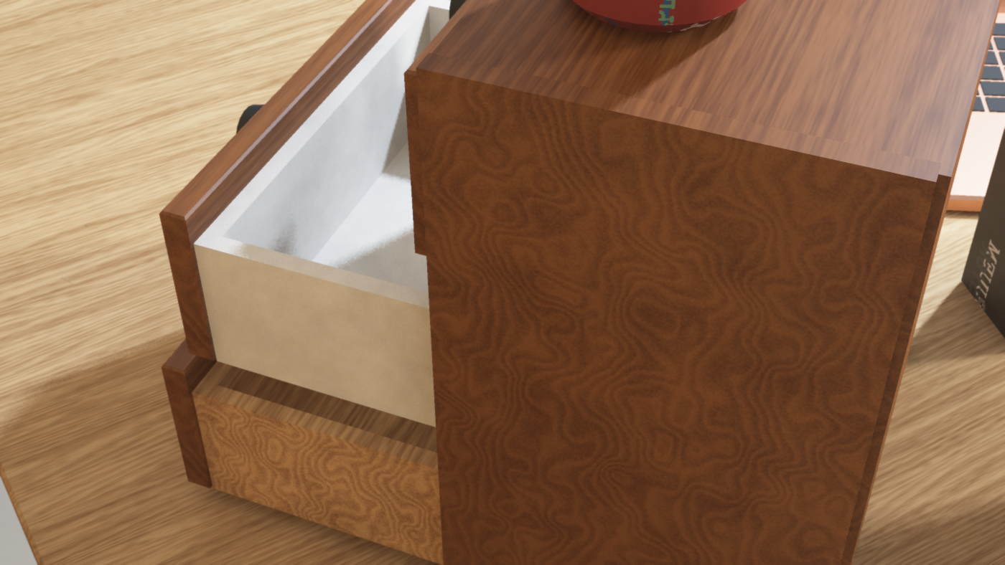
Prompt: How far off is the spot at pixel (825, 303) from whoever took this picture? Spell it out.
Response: Forty-one centimetres.

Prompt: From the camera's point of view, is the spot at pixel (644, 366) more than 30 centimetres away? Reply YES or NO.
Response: YES.

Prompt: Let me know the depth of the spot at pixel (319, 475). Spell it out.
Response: Sixty centimetres.

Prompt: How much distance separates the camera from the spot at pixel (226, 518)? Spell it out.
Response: Sixty-four centimetres.

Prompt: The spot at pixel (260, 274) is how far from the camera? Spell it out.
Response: Fifty-three centimetres.

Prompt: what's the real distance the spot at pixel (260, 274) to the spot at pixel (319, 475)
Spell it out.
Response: Eleven centimetres.

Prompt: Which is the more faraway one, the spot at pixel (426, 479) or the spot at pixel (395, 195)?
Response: The spot at pixel (395, 195).

